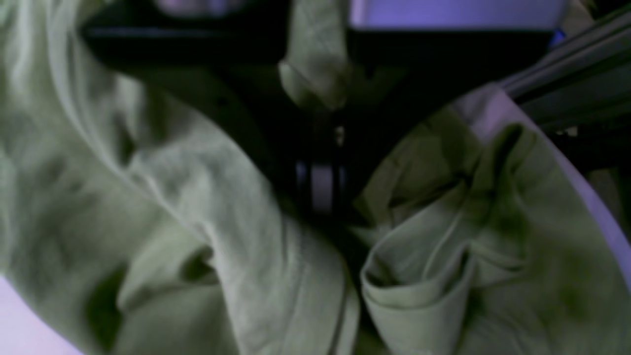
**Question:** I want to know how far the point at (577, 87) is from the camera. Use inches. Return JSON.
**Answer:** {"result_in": 8}

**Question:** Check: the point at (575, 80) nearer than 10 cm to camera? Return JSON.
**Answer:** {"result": false}

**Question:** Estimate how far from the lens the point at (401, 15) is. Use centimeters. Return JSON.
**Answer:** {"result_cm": 3}

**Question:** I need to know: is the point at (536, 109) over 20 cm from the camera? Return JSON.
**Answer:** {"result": true}

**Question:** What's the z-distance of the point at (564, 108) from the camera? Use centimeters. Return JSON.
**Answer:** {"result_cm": 23}

